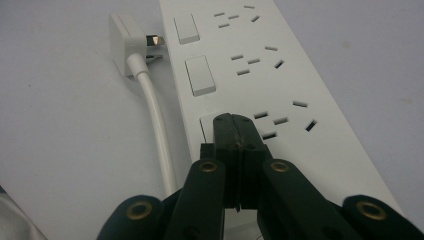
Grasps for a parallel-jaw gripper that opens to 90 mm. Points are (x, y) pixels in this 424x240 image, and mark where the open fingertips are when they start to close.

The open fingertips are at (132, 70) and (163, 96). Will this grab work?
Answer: No

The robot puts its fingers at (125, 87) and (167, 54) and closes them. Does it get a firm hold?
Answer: Yes

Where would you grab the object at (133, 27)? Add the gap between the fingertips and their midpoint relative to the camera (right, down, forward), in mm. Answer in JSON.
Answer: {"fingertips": [[136, 112], [175, 94]], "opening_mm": 30, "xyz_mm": [-39, -12, 154]}

